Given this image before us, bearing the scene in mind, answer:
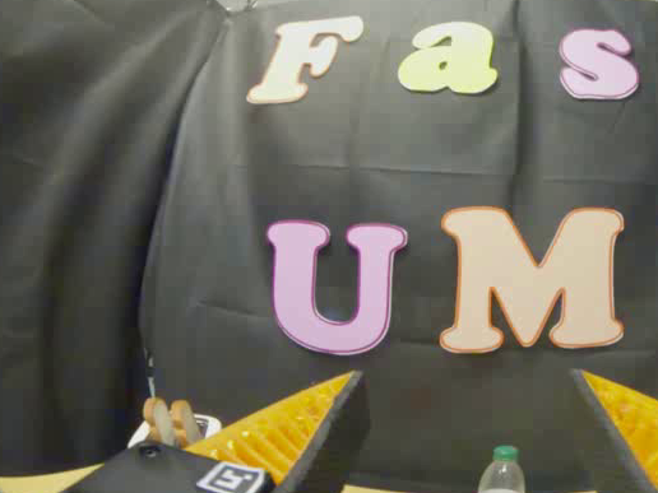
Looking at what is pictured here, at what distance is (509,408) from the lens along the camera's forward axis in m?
0.661

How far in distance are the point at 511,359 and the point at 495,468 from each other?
29.0 centimetres

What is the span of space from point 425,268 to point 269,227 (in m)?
0.365

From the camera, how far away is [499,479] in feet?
1.389

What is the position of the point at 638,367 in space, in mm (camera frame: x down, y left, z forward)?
(274, -526, 572)

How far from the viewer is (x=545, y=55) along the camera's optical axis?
0.767m

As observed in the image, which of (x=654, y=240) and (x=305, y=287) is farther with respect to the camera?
(x=305, y=287)

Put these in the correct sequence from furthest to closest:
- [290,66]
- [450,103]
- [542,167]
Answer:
[290,66] > [450,103] > [542,167]

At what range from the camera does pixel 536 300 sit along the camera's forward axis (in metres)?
0.680

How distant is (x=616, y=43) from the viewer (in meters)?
0.697

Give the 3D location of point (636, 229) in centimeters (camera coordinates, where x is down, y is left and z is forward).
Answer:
(-2.7, -56.4, 62.2)

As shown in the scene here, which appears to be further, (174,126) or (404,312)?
(174,126)

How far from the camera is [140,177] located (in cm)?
108.2

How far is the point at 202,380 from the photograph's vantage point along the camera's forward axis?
940 millimetres

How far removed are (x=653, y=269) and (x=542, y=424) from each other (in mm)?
399

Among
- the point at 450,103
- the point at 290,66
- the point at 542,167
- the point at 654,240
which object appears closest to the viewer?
the point at 654,240

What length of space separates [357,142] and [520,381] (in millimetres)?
656

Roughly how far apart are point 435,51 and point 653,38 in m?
0.555

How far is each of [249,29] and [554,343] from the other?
1303mm

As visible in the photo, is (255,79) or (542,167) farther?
(255,79)

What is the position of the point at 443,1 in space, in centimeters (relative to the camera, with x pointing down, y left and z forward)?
(-74.8, -24.7, 91.0)

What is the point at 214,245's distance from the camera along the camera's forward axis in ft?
3.236

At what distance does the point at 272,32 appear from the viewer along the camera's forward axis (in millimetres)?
1122
